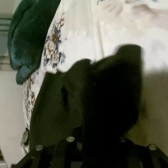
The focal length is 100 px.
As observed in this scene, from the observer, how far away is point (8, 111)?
914 mm

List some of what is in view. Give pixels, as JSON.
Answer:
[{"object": "dark green blanket", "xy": [28, 29]}]

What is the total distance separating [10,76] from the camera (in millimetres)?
1040

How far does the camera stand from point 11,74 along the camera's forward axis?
1.047 m

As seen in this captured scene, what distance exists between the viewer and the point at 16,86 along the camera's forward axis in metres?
1.049

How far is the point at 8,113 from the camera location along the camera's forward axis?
2.983 ft
